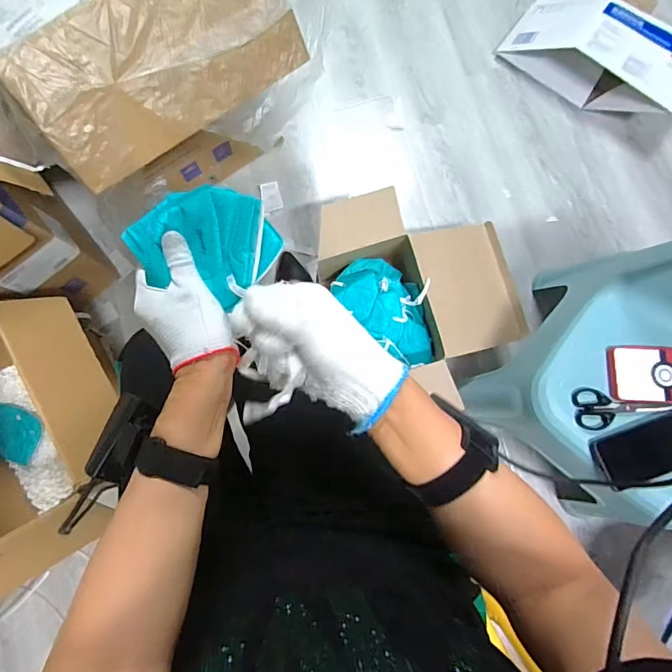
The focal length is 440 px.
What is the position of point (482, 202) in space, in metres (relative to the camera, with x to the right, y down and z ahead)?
(0.358, -0.334, 1.122)

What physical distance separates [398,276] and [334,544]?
2.204 feet

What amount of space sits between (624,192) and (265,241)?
1.13 metres

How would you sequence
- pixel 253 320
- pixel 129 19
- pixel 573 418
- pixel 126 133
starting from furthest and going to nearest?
1. pixel 573 418
2. pixel 126 133
3. pixel 129 19
4. pixel 253 320

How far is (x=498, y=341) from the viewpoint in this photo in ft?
3.26

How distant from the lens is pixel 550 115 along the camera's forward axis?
1.15 metres

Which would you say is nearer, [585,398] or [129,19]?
[129,19]

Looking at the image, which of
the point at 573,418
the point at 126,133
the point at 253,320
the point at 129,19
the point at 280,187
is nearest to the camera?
the point at 253,320

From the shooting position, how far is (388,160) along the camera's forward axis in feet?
3.80

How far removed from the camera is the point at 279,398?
1.193 feet

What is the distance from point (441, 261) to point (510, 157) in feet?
1.11

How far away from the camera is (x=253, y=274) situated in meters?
0.35

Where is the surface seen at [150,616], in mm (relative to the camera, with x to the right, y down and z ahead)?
(-127, 189, 289)

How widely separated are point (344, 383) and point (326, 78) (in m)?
1.05

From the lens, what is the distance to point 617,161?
1169mm

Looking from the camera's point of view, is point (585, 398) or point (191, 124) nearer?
point (191, 124)

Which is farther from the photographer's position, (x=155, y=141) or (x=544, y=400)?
(x=544, y=400)

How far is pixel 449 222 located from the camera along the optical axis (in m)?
1.10

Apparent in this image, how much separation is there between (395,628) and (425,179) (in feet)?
3.34

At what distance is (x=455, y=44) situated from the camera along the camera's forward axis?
1198 millimetres

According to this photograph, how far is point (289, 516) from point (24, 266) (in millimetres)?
669

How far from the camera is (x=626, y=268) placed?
0.75 metres

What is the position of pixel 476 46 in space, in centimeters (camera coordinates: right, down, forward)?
(37.0, -77.6, 119.6)
